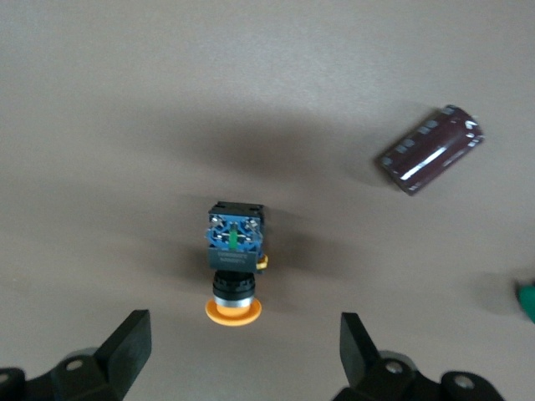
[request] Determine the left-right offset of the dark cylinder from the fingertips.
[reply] 104 mm to the right
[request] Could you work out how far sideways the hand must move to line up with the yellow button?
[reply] 12 mm to the left
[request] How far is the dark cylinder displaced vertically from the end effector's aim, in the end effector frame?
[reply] 87 mm up
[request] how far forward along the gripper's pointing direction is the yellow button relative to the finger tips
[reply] 47 mm
